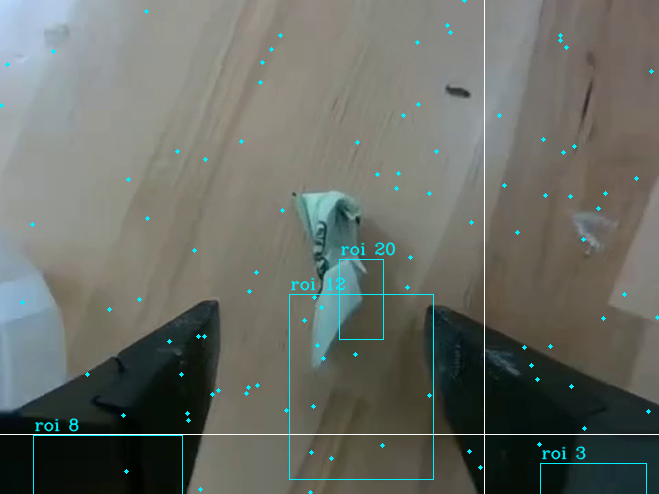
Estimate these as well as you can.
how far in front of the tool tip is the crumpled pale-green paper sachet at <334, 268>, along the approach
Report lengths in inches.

0.4

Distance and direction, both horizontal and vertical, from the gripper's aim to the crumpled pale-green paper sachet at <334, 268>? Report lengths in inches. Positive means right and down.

[0.1, -0.5]

